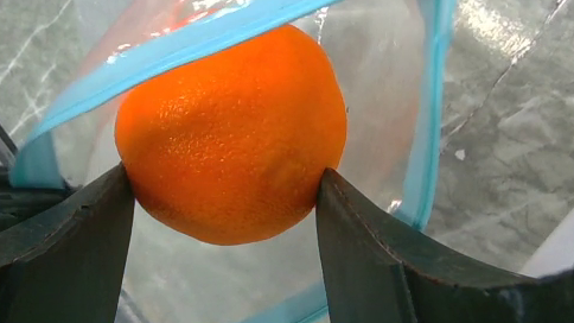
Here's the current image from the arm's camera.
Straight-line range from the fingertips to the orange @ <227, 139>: 3 cm.
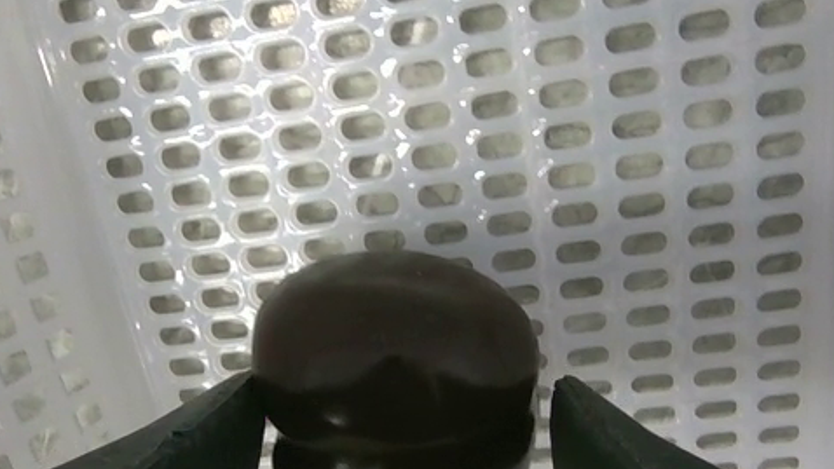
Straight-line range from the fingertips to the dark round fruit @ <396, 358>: 2 cm.
